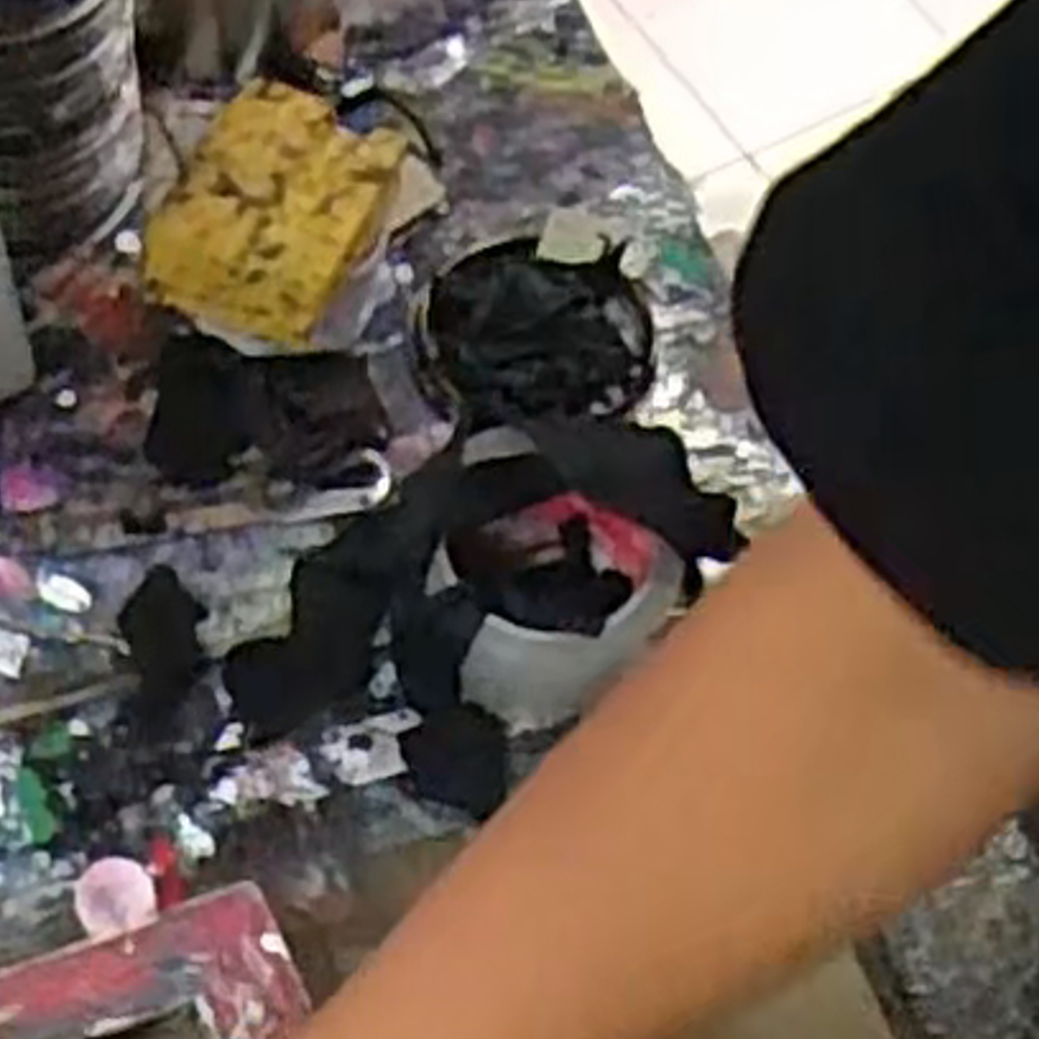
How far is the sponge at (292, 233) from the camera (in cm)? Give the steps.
Endpoints: (331, 102), (188, 324)
True span: about 9.8 cm
Span in the image = sqrt((331 - 188)^2 + (324 - 102)^2) = 264 px
Focal length: about 1710 px
Depth = focal length * true span / span in the image = 1710 * 9.8 / 264 = 63.5 cm
